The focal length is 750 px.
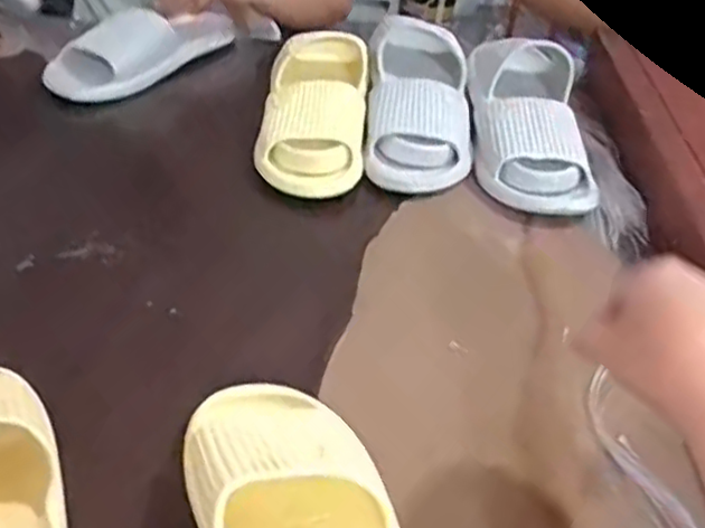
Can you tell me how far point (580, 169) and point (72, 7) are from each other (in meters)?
1.01

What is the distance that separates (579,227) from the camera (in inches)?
28.30

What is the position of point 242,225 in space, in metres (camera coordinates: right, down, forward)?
(-0.097, -0.034, 0.660)

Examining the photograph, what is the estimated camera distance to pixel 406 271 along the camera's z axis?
0.64 meters

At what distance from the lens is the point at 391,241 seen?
679 millimetres

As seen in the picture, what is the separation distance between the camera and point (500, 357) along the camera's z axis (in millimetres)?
561

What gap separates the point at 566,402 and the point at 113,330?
35.4cm

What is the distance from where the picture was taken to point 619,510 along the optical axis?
461 mm

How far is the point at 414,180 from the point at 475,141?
85mm

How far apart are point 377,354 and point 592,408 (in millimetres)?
156

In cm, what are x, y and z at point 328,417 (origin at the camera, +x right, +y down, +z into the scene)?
(-1.4, 9.2, 45.0)

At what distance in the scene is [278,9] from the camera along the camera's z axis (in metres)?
1.07

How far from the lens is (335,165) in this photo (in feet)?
2.37

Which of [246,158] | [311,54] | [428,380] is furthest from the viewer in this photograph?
[311,54]

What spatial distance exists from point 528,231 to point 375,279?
0.18m

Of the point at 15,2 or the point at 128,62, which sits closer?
the point at 128,62

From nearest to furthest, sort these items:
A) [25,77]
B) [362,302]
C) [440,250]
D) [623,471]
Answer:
[623,471], [362,302], [440,250], [25,77]

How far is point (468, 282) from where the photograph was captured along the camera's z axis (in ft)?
2.08

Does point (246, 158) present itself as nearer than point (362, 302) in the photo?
No

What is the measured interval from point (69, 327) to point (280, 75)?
1.211 feet

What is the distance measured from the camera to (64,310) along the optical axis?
610 mm

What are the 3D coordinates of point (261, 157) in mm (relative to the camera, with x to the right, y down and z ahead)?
(-90, -105, 738)

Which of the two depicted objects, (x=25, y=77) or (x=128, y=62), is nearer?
(x=128, y=62)
